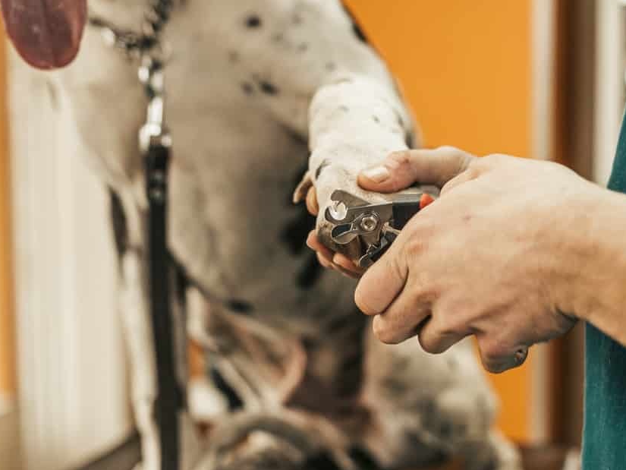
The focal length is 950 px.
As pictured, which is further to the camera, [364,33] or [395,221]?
[364,33]

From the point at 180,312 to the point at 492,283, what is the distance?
0.70 m

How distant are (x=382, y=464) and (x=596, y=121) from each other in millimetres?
1316

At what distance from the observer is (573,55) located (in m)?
2.44

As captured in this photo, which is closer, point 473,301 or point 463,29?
point 473,301

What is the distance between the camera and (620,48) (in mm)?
2265

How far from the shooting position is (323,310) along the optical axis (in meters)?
1.19

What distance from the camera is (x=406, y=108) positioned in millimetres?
1004

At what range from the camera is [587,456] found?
661 millimetres

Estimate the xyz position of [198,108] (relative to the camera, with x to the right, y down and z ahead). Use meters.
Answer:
(-0.12, -0.13, 0.98)

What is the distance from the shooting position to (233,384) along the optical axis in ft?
4.94

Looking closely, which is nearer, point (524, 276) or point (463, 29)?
point (524, 276)

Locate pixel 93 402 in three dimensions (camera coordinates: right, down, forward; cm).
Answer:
(-47, 36, 207)

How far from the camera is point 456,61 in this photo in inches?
88.1

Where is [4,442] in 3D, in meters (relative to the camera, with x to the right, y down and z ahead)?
(-0.65, 0.44, 2.06)

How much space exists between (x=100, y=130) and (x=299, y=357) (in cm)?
44

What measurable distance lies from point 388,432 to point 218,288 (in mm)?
332

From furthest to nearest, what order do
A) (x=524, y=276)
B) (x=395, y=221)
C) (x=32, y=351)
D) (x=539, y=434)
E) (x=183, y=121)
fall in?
(x=539, y=434)
(x=32, y=351)
(x=183, y=121)
(x=395, y=221)
(x=524, y=276)

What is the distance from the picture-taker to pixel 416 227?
0.55 metres

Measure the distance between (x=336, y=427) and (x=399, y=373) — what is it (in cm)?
16

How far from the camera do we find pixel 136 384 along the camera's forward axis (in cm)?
116

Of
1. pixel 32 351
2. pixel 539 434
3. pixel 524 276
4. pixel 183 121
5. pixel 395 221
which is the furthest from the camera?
pixel 539 434

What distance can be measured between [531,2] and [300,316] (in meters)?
1.34
